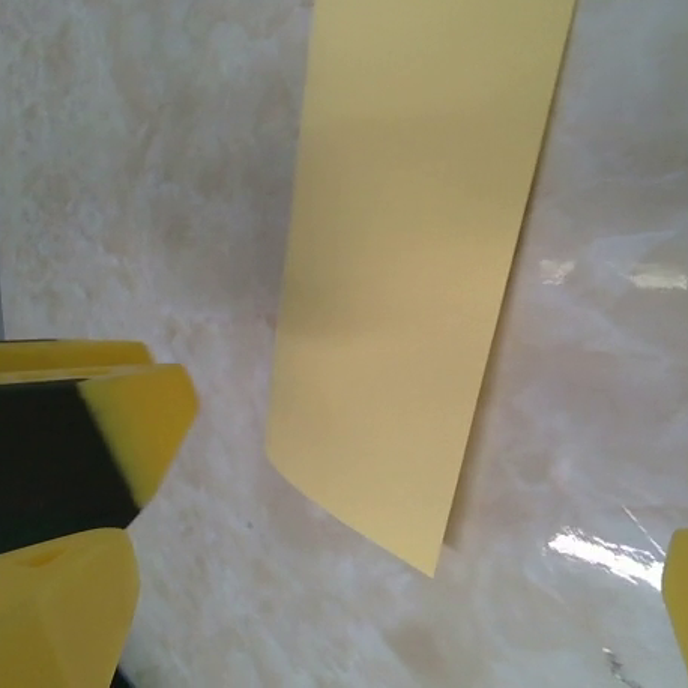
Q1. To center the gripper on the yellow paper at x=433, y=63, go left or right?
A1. right

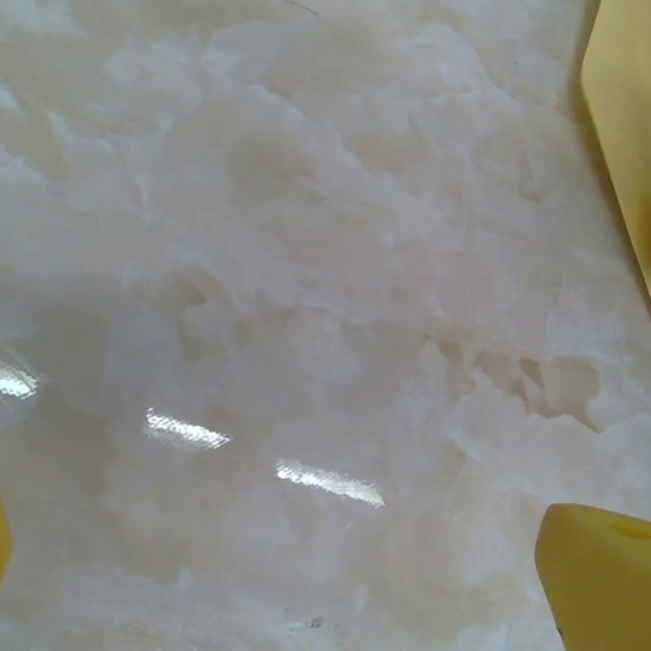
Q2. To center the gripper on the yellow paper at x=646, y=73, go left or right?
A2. right

